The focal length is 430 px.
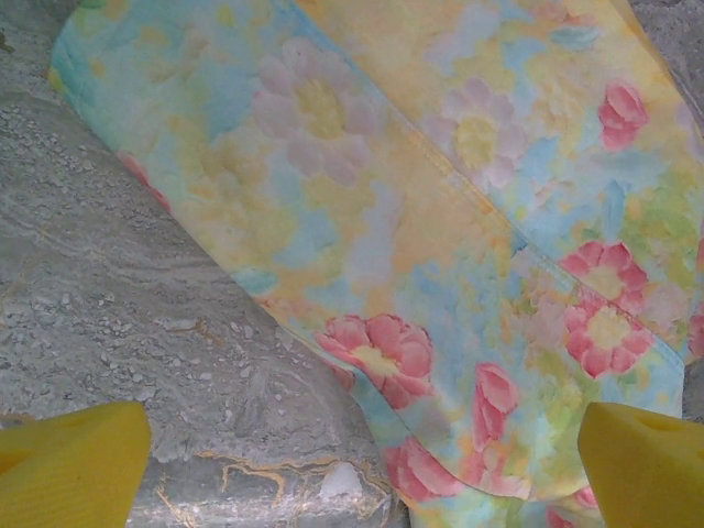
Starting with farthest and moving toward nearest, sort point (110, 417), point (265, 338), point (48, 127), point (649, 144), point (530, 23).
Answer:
point (649, 144) → point (530, 23) → point (265, 338) → point (48, 127) → point (110, 417)

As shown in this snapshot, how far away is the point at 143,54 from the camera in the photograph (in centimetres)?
13.9

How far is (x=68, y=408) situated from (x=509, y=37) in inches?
9.42

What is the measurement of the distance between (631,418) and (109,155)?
170 millimetres

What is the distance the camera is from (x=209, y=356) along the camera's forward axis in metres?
0.171

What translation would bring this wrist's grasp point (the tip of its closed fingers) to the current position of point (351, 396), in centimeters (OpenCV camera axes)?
(-0.4, 2.5, 10.4)

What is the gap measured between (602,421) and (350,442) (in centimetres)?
13.4

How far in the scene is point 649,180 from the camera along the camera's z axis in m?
0.226

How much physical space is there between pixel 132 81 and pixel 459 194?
0.436ft

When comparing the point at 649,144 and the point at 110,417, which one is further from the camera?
the point at 649,144

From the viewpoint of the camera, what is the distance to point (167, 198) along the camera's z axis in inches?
5.84

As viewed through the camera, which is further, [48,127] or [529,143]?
[529,143]

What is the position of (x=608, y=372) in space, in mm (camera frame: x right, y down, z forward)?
(126, 54, 215)

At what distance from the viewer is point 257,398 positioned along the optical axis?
18.0 centimetres

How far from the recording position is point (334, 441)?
19.6cm

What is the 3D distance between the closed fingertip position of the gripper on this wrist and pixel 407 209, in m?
0.106

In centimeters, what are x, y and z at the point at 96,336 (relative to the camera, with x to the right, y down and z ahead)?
(-9.5, 2.6, 15.5)

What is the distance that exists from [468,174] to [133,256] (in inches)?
5.59

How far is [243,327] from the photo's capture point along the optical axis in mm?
175

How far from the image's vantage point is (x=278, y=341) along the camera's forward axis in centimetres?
18.1

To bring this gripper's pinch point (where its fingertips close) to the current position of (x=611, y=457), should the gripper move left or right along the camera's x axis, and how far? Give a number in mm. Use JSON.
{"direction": "right", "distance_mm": 48}

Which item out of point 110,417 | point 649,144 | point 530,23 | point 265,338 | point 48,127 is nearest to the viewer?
point 110,417

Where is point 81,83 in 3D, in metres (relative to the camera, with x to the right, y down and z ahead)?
(-0.090, -0.060, 0.140)

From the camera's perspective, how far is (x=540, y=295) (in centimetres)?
21.1

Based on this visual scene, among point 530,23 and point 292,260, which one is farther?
point 530,23

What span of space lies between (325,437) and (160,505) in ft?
0.231

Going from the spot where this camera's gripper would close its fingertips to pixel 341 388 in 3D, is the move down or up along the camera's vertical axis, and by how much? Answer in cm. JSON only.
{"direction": "down", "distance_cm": 2.1}
